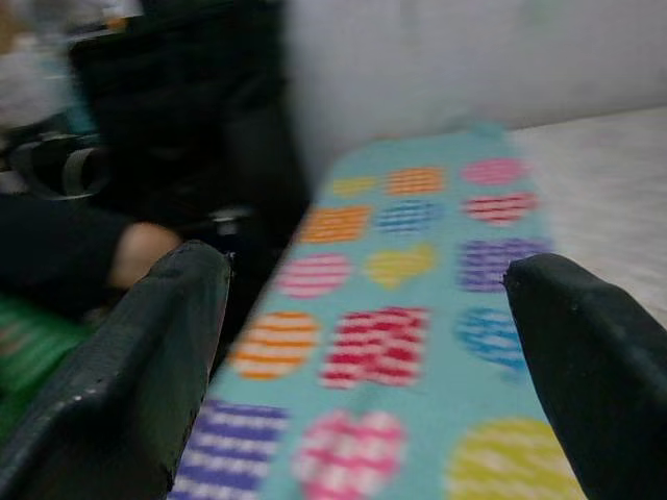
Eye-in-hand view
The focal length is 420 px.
In this photo, of point (265, 414) and point (375, 182), the one closer to the camera is point (265, 414).
Between point (423, 396) and point (613, 296), the lens is nearest to point (613, 296).
Relative to the camera, point (576, 285) sits at a depth of 3.1 inches.
From where the picture was taken, point (468, 329) is about 21.2 inches away.
As far as I can tell, point (503, 148) is 38.3 inches from the camera.
The direct distance between point (613, 296) and point (265, 414) works out to 19.4 inches.
